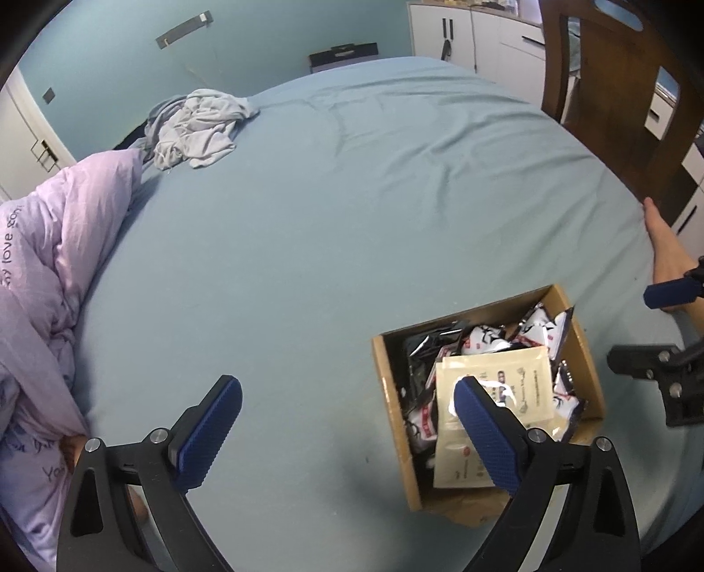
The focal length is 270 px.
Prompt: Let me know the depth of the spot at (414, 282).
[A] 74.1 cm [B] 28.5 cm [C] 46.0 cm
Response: B

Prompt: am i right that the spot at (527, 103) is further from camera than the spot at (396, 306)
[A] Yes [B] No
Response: A

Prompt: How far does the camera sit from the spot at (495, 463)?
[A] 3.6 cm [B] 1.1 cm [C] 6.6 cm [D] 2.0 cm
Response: C

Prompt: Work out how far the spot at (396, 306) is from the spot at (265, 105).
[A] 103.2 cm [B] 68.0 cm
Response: B

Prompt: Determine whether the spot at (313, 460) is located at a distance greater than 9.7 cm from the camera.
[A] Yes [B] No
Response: A

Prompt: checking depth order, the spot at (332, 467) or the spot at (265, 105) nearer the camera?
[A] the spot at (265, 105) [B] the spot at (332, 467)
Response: B

